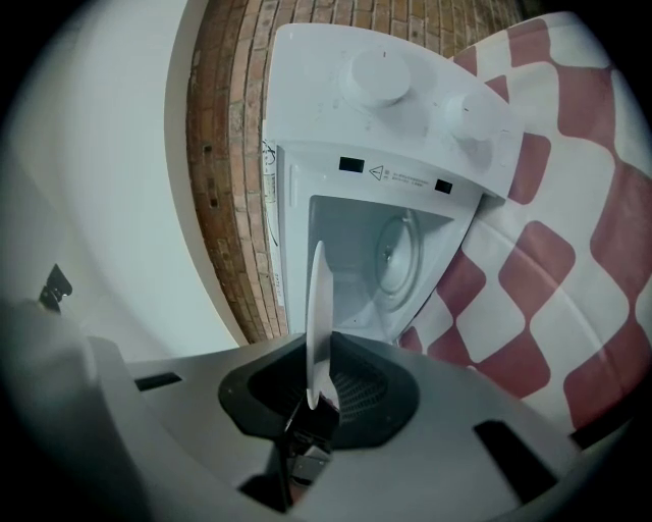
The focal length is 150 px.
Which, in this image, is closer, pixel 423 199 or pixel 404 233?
pixel 423 199

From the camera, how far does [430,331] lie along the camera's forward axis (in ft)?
0.747

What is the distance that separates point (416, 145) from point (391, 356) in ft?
0.455

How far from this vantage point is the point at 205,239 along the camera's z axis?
1.874 ft

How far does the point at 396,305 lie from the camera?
0.885 feet

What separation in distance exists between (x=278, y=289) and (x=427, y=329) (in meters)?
0.273

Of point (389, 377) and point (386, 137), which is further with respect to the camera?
point (386, 137)

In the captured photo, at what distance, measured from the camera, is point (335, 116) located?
0.080 metres

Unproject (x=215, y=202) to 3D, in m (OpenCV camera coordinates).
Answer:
(-0.416, -0.216, 0.485)

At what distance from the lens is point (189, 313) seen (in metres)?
0.687

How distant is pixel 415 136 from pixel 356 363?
0.507ft

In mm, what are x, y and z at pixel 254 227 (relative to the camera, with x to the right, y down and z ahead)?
(-275, -122, 549)

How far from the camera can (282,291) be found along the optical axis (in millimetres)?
221

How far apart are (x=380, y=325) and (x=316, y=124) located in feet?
1.154

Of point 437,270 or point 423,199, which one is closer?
point 423,199

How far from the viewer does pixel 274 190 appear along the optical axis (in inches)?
5.77

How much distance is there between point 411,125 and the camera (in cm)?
8.0
